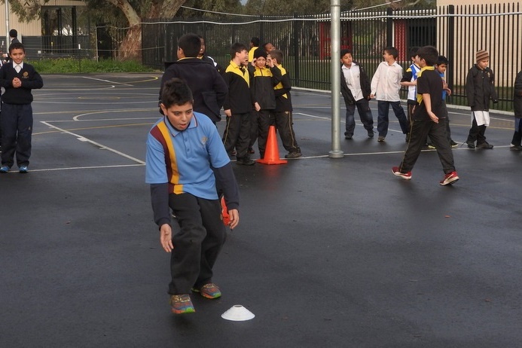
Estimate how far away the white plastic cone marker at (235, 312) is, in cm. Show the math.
Opposite edges: (221, 315), (255, 315)
Actual size parallel to the image plane ≈ 22.2 cm
Size in pixels = 255 - 221 = 34 px
Focal length ≈ 930 px
Depth = focal length * actual size / size in pixels = 930 * 22.2 / 34 = 607.2 cm
